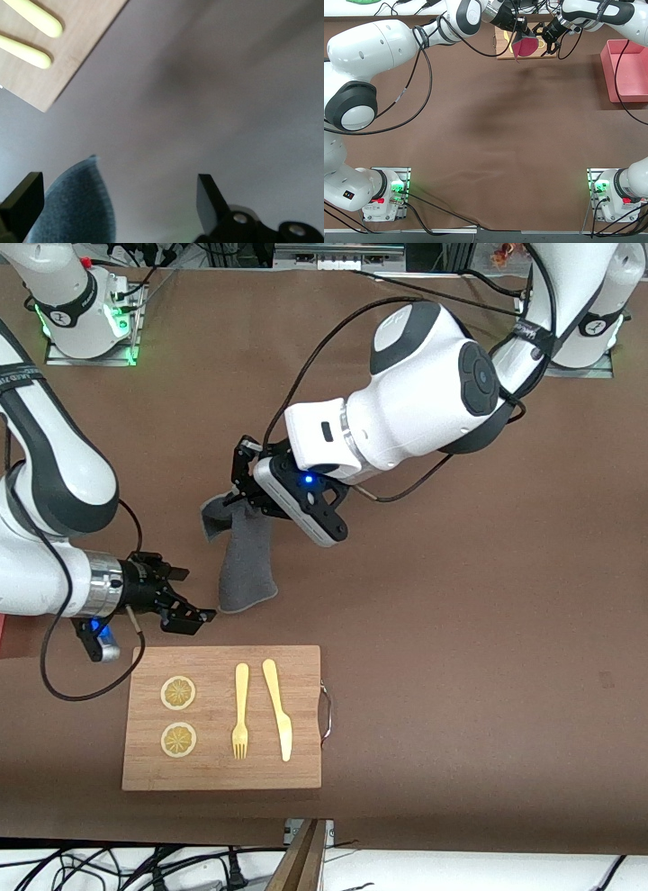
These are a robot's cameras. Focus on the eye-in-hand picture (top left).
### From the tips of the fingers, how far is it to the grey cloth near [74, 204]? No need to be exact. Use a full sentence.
The separation between the fingertips and the grey cloth near [74, 204] measures 4 cm.

